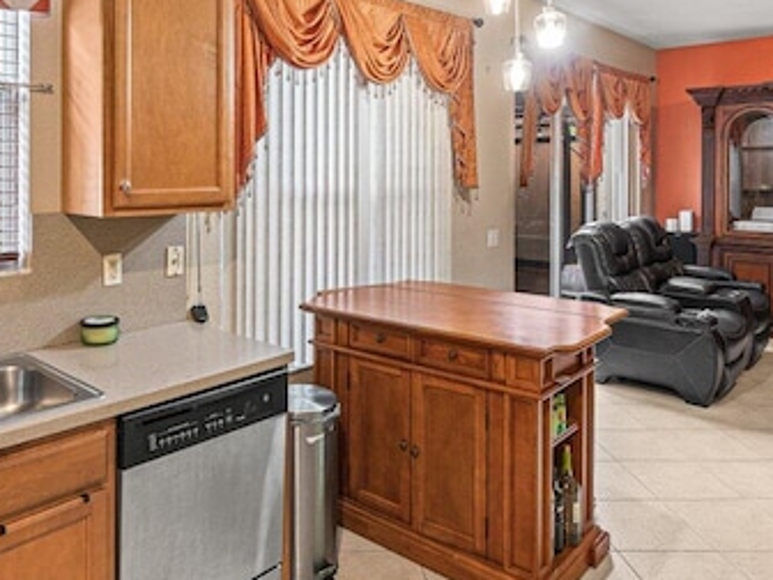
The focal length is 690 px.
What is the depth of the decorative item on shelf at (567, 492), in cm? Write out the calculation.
Edges: (564, 444), (568, 548)
Physical size ≈ 38.2 cm
Size in the image = √((568 - 564)² + (548 - 444)²) = 104 px
Depth = focal length · physical size / size in the image = 690 · 38.2 / 104 = 253.4 cm
